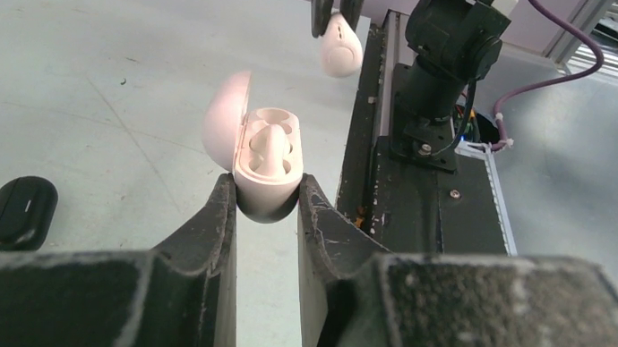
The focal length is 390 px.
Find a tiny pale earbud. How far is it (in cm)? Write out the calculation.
Location: (342, 46)
Endpoints: (341, 14), (341, 77)
Apparent span = 77 - 14 = 63 px
True span ≈ 2.2 cm
Distance from the camera = focal length · true span / apparent span = 390 · 2.2 / 63 = 13.6 cm
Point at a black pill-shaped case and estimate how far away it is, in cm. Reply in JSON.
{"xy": [15, 224], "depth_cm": 25.2}
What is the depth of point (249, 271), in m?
0.281
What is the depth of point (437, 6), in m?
0.370
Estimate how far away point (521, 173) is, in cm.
41.7
